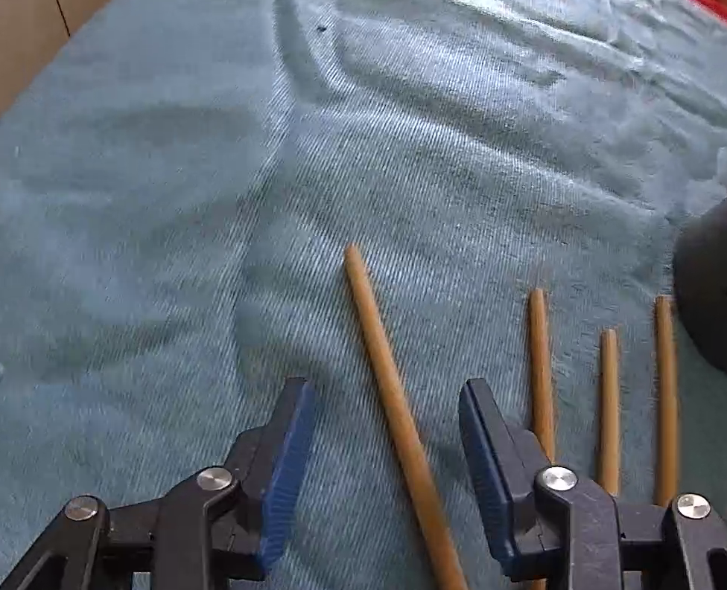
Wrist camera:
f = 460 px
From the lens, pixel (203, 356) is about 0.130 metres away.
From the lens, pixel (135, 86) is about 0.164 metres away.
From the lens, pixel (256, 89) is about 0.170 metres away.
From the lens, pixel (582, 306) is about 0.151 metres away.
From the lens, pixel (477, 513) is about 0.122 metres away.
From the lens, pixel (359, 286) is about 0.140 metres away.
